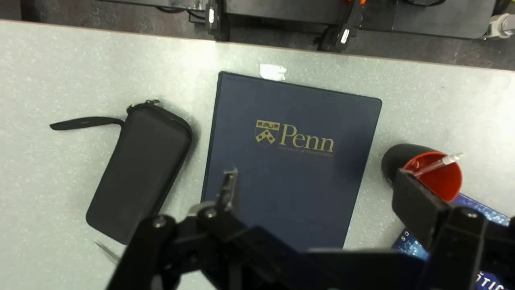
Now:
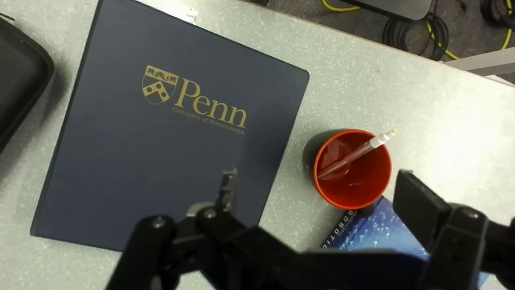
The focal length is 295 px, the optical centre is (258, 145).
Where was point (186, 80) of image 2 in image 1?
[286, 125]
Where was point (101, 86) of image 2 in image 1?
[227, 140]
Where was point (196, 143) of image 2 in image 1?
[297, 168]
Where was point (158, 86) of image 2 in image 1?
[266, 133]
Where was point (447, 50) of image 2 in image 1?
out of view
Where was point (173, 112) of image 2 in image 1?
[278, 149]
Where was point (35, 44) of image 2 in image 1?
[179, 119]
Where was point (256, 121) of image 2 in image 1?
[341, 145]
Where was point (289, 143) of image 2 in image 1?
[369, 157]
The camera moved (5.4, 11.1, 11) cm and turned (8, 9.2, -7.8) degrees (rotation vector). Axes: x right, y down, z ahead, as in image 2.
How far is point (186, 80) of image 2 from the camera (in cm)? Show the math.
Same point in image 1: (286, 125)
Lens distortion: small
Without the rotation = (286, 125) rotated by (-8, -9.2, 7.8) degrees = (238, 167)
Parallax in y = 167 - 80 = 87 px
Pixels from centre = 167 - 145 = 22 px
Depth = (focal length * move down - pixels from centre * move ahead) / parallax = (295 * 11.1 - 22 * 11) / 87 = (3274.5 - 242) / 87 = 3032.5 / 87 = 34.9 cm
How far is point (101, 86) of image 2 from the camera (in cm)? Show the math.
Same point in image 1: (227, 140)
Lens distortion: small
Without the rotation = (227, 140) rotated by (-8, -9.2, 7.8) degrees = (176, 174)
Parallax in y = 174 - 86 = 88 px
Pixels from centre = 174 - 145 = 29 px
Depth = (focal length * move down - pixels from centre * move ahead) / parallax = (295 * 11.1 - 29 * 11) / 88 = (3274.5 - 319) / 88 = 2955.5 / 88 = 33.6 cm
